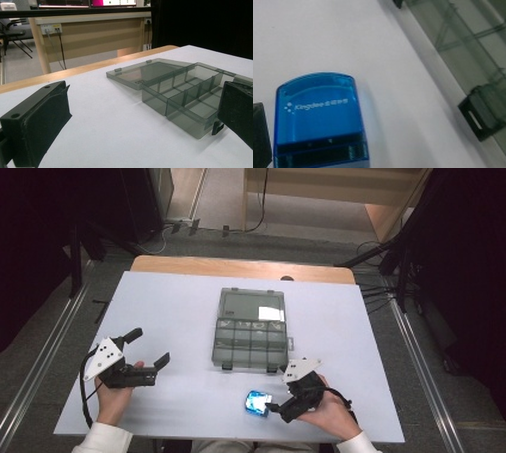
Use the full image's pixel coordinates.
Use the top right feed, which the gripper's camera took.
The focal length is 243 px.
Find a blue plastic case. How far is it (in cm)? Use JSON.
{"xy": [320, 127], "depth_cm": 13.4}
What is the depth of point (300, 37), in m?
0.182
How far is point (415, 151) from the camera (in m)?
0.147
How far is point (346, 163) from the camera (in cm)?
12.9
